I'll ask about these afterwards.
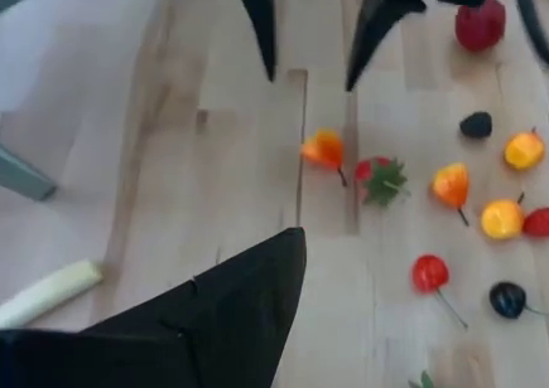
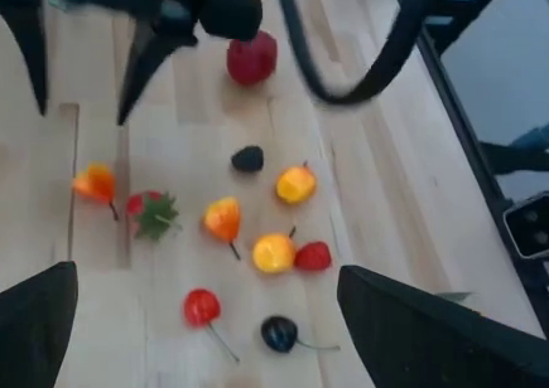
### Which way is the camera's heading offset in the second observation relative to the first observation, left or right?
right

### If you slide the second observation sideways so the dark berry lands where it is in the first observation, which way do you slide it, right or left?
right

